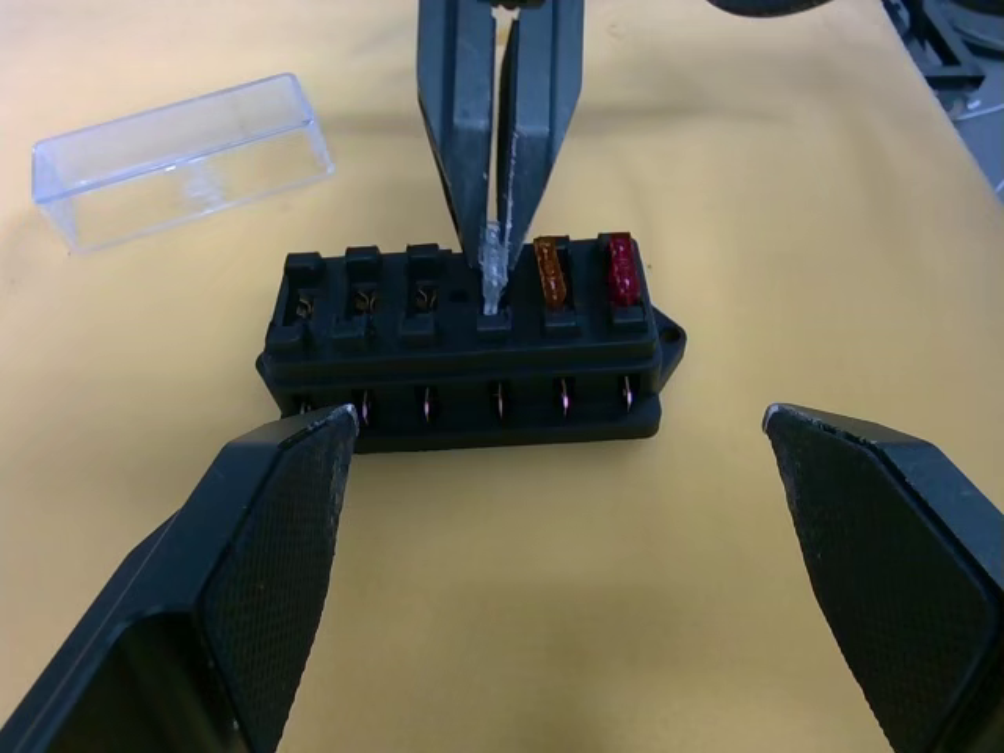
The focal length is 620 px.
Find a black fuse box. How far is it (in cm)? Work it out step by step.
Position in the image: (385, 333)
Opposite edges: (260, 355), (683, 333)
Apparent size = √((683 - 260)² + (355 - 333)²) = 424 px
Actual size ≈ 10.2 cm
Depth = focal length × actual size / apparent size = 620 × 10.2 / 424 = 14.9 cm
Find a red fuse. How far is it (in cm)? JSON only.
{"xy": [622, 278], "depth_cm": 13.7}
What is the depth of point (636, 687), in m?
0.111
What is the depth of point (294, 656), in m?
0.075
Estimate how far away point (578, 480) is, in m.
0.140
